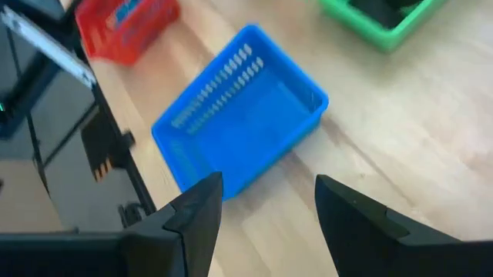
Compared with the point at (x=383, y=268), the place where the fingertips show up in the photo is higher.
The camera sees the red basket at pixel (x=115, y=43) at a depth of 0.34 m.
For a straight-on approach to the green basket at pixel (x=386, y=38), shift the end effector 0.09 m right and 0.06 m up.
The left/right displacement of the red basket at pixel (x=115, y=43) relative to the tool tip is 0.19 m left.
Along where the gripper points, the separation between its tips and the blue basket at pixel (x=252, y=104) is 0.18 m.
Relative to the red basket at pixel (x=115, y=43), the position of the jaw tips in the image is lower.
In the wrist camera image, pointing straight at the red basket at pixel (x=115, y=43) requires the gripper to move up.
